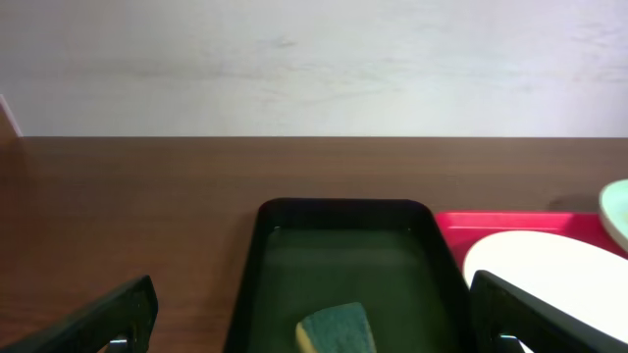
What's the depth of point (341, 208) in this frame? A rough figure will do.

Maybe 0.37 m.

What's the depth of point (112, 285) in this frame? A rough figure will do.

Maybe 0.30 m.

What's the depth of point (255, 327) in this frame? A rough figure will do.

Maybe 0.26 m.

What's the depth of point (264, 302) in this frame? A rough figure will do.

Maybe 0.29 m.

